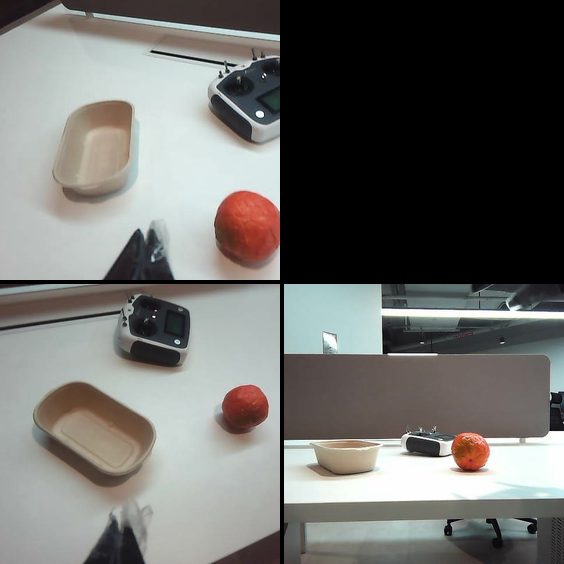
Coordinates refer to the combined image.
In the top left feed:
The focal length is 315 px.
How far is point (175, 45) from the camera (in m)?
0.81
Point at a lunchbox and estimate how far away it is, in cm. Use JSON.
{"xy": [92, 149], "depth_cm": 54.1}
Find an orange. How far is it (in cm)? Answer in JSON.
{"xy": [249, 226], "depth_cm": 33.0}
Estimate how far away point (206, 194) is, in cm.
44.5
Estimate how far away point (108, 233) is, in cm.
41.5
